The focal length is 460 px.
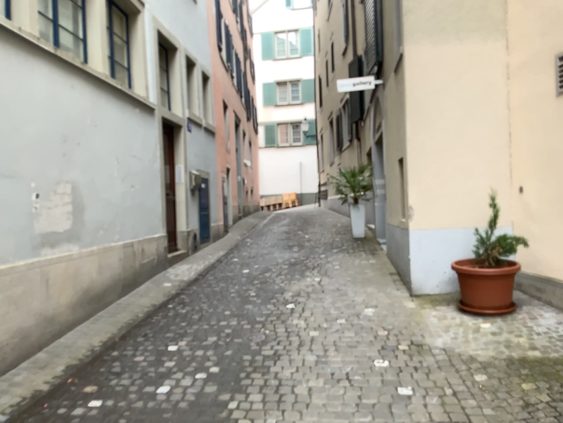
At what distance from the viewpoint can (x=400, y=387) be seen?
9.63 ft

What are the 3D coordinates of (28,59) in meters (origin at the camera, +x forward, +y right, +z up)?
(3.78, -2.04, 1.25)

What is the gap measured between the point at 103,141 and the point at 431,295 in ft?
12.6

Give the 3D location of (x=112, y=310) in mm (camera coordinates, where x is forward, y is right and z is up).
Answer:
(4781, -1714, -1028)

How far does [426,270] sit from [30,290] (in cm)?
366

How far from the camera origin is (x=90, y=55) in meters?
4.65

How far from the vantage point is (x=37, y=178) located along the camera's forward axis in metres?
3.81

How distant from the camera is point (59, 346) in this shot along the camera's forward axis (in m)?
3.85

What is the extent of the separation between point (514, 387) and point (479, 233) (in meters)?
1.88

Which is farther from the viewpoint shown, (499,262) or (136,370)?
(499,262)

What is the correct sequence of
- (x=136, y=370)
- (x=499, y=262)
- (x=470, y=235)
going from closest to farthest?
(x=136, y=370)
(x=499, y=262)
(x=470, y=235)

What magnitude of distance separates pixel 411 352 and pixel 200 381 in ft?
5.17

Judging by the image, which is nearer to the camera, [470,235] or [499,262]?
[499,262]

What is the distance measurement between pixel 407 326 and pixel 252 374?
154cm

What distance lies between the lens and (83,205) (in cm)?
451

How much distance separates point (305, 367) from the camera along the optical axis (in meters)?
3.30

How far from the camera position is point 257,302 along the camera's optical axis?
498 cm

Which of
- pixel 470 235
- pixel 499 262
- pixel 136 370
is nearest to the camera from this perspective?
pixel 136 370

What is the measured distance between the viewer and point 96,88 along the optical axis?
15.8ft

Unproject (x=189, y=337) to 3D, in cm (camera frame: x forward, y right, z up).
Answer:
(399, -76, -109)

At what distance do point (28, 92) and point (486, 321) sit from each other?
431 cm

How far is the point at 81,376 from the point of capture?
10.8ft
